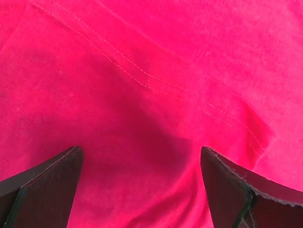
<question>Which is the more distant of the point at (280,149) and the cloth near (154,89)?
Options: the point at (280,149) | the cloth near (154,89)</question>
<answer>the point at (280,149)</answer>
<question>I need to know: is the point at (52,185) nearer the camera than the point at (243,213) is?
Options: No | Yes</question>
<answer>No</answer>
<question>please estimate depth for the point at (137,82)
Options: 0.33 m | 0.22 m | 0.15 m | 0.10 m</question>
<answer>0.15 m</answer>
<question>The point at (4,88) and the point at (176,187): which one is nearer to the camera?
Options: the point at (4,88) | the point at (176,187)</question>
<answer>the point at (4,88)</answer>
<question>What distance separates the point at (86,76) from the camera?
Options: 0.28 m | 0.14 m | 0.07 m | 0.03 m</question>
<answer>0.14 m</answer>
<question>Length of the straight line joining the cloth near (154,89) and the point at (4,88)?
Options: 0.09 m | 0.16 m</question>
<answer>0.09 m</answer>
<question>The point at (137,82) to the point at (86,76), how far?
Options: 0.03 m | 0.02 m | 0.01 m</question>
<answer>0.03 m</answer>
